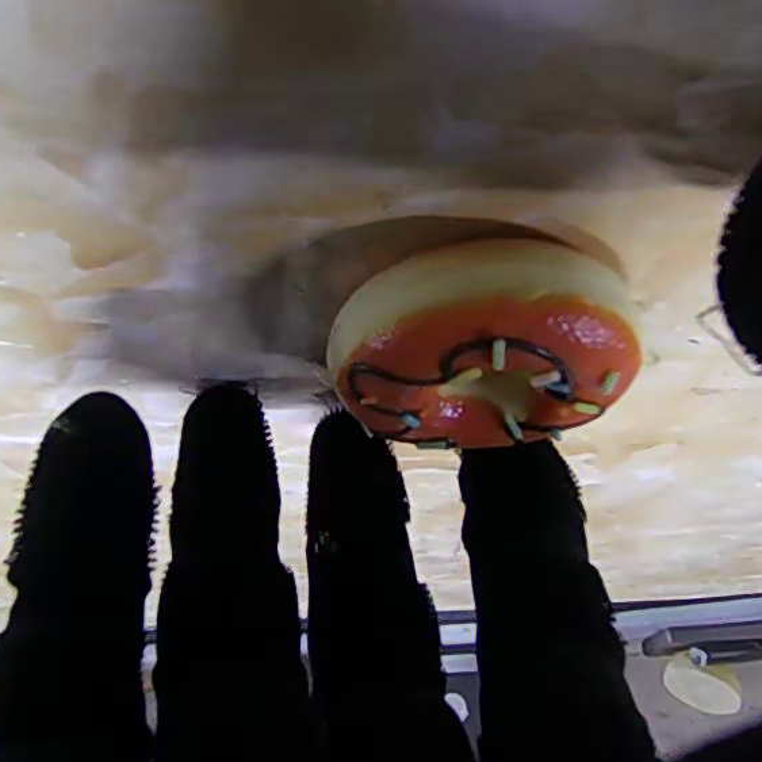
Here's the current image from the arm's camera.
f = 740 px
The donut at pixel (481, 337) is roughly 5 cm across.
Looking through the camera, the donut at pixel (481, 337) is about 11 cm away.
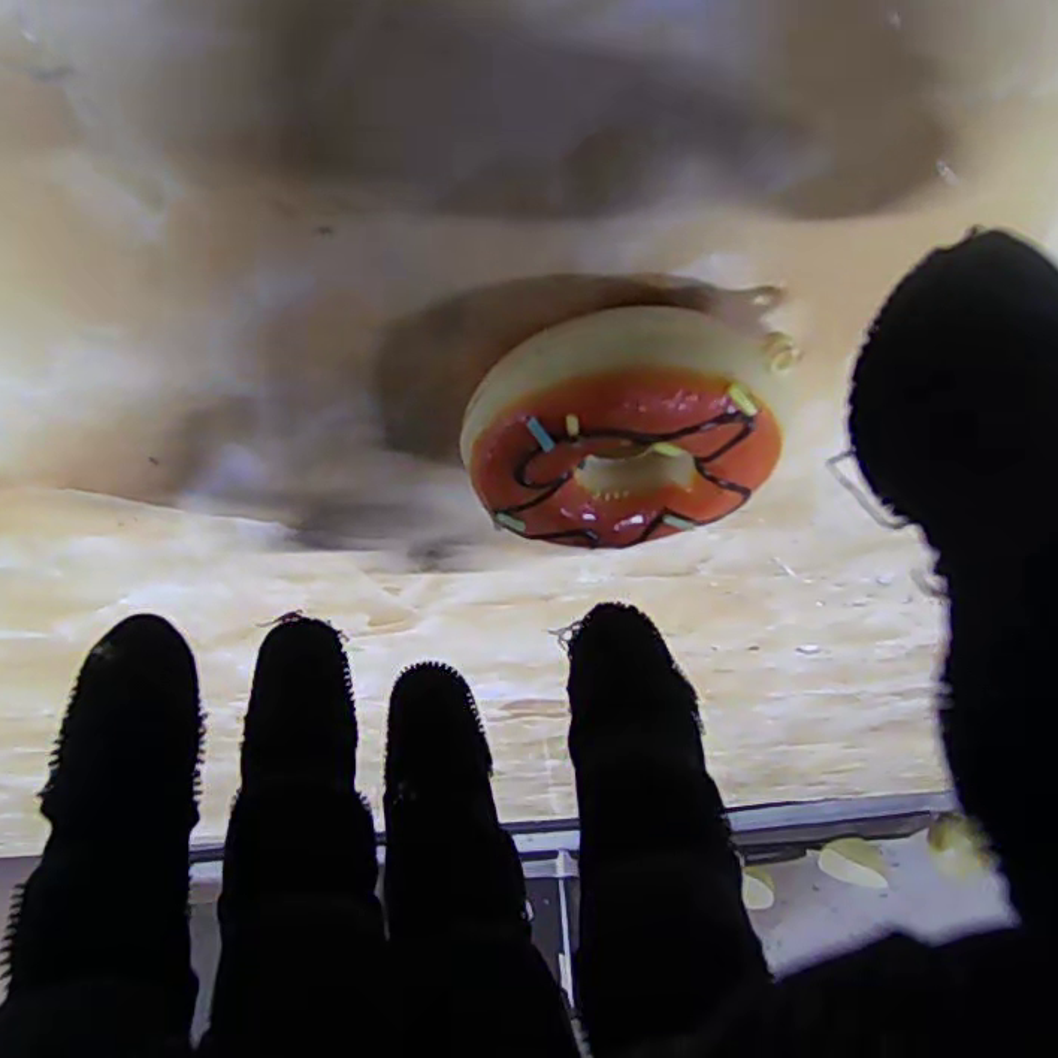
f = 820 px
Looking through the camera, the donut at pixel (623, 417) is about 11 cm away.
